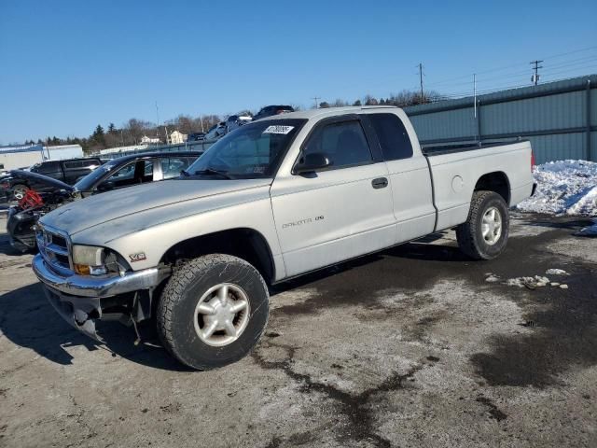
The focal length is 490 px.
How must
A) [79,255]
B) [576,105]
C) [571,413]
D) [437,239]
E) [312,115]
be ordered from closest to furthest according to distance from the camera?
[571,413]
[79,255]
[312,115]
[437,239]
[576,105]

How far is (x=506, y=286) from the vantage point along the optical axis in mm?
5117

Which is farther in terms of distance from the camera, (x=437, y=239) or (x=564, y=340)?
(x=437, y=239)

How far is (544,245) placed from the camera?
6.72 meters

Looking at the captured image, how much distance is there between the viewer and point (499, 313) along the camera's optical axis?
441cm

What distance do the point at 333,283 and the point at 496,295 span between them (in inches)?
69.4

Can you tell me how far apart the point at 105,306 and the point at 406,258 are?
4149mm

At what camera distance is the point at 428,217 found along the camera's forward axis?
524 centimetres

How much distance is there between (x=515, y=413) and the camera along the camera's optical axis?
113 inches

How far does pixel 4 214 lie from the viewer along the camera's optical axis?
17.4 metres

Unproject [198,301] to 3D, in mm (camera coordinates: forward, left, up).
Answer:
(3527, 725, -563)

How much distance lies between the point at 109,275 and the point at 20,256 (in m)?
6.99

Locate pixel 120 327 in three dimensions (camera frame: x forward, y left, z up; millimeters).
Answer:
(4906, 1786, -1036)

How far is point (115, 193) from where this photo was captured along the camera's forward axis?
4449 millimetres

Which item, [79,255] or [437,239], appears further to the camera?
[437,239]

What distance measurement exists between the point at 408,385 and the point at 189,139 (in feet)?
164

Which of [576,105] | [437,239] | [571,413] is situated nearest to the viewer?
[571,413]

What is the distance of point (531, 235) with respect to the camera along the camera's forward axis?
740 centimetres

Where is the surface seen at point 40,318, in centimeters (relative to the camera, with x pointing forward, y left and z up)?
(530, 280, -103)

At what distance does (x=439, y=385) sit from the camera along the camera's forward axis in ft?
10.6

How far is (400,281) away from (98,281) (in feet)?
11.1

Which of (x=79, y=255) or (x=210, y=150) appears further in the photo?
(x=210, y=150)

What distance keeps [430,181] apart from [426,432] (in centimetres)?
306
